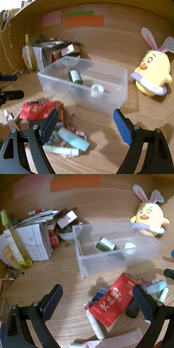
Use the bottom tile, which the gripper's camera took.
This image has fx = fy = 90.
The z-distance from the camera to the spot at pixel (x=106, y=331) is 5.2 in.
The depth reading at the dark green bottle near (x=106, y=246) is 9.7 in.
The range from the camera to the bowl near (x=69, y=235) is 11.9 in.
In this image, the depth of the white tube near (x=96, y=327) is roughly 5.1 in.
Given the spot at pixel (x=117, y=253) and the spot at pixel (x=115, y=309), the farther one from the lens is the spot at pixel (x=117, y=253).
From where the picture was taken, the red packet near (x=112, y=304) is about 6.2 in away.
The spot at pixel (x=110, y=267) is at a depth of 8.8 in.
